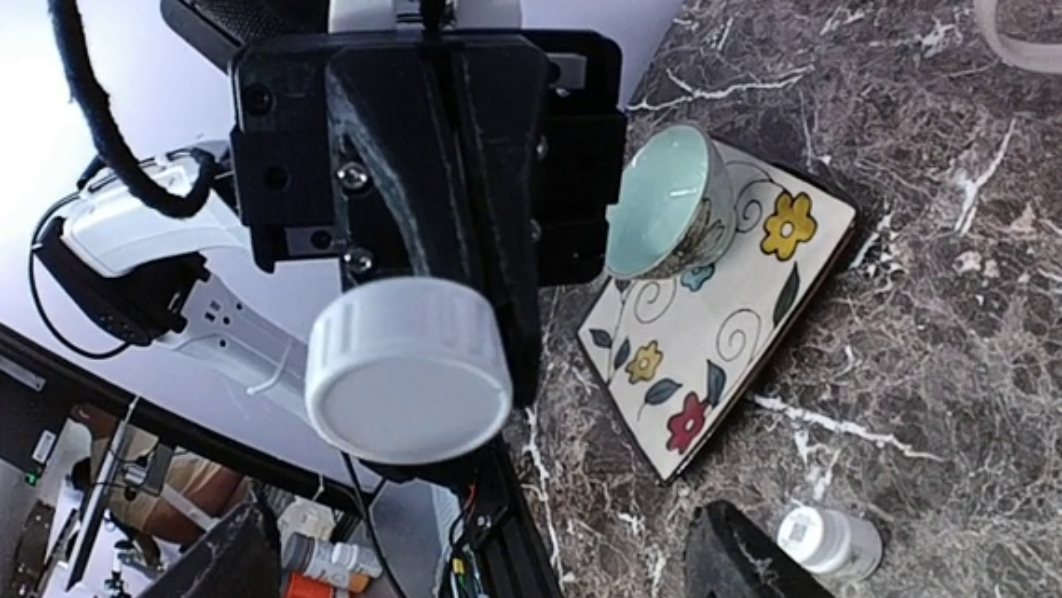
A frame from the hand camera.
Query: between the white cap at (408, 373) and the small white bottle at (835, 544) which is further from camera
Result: The small white bottle
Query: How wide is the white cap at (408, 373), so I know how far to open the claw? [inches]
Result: 1.1 inches
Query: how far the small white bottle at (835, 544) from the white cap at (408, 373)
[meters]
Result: 0.238 meters
